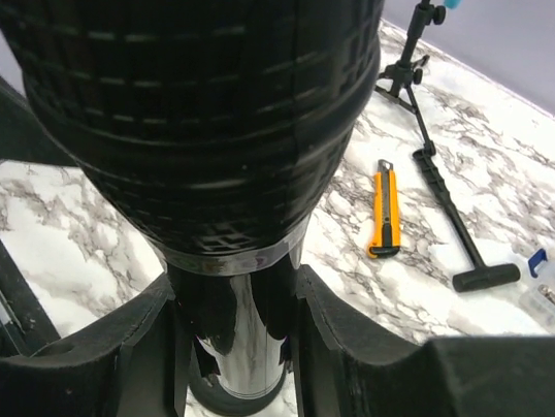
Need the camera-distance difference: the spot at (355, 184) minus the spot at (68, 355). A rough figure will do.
19 inches
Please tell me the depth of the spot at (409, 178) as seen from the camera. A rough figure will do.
22 inches
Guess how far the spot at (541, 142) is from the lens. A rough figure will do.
23 inches
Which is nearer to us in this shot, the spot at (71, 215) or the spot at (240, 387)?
the spot at (240, 387)
